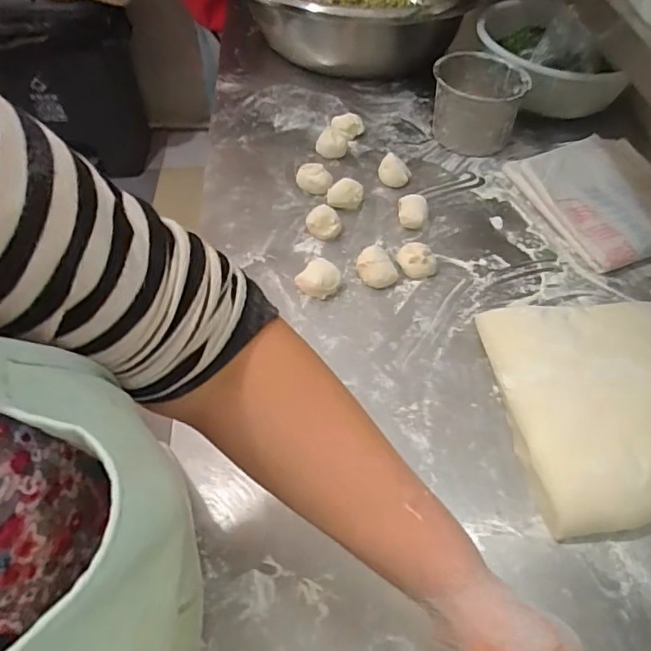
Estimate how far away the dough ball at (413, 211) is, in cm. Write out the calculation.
Endpoints: (413, 193), (413, 229)
Real span ≈ 5.2 cm
Span in the image = 229 − 193 = 36 px
Focal length ≈ 520 px
Distance = focal length × real span ÷ span in the image = 520 × 5.2 ÷ 36 = 75.1 cm
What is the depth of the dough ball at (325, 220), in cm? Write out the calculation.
Endpoints: (305, 223), (341, 223)
Real span ≈ 5.1 cm
Span in the image = 341 − 305 = 36 px
Distance = focal length × real span ÷ span in the image = 520 × 5.1 ÷ 36 = 73.7 cm
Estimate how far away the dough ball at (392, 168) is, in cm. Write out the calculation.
Endpoints: (380, 161), (407, 184)
Real span ≈ 5.5 cm
Span in the image = √((407 − 380)² + (184 − 161)²) = 35 px
Distance = focal length × real span ÷ span in the image = 520 × 5.5 ÷ 35 = 81.7 cm
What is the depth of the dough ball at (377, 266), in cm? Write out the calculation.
Endpoints: (365, 247), (386, 288)
Real span ≈ 5.9 cm
Span in the image = √((386 − 365)² + (288 − 247)²) = 46 px
Distance = focal length × real span ÷ span in the image = 520 × 5.9 ÷ 46 = 66.7 cm
